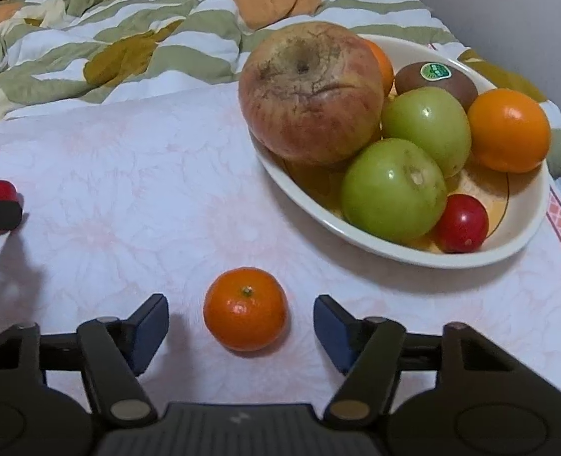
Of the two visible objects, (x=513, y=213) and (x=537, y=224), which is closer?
(x=537, y=224)

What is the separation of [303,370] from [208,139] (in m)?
0.155

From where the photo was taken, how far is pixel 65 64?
0.569 m

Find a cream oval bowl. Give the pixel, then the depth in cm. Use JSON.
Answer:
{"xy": [393, 251], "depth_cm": 16.1}

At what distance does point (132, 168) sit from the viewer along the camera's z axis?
221mm

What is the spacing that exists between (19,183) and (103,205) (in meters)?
0.077

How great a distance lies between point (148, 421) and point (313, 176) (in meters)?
0.157

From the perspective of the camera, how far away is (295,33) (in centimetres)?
15.9

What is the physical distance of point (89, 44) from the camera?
60.1 cm

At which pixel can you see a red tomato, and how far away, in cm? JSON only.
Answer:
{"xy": [462, 224], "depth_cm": 17.8}

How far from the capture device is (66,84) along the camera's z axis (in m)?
0.543

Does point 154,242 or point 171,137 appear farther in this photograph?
point 171,137

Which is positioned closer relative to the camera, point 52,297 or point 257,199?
point 52,297

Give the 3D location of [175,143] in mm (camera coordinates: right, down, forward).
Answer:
(-68, -55, 233)

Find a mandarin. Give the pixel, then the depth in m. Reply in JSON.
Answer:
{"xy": [245, 309], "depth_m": 0.131}

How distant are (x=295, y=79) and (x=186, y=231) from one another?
9.9 centimetres

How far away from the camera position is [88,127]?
0.244m

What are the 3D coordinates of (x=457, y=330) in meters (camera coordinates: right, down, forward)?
(0.047, 0.027, 0.088)

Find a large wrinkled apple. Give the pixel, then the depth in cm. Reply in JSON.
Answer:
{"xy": [308, 93], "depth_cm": 14.9}

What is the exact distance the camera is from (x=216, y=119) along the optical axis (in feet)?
0.814

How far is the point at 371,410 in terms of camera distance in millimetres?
60
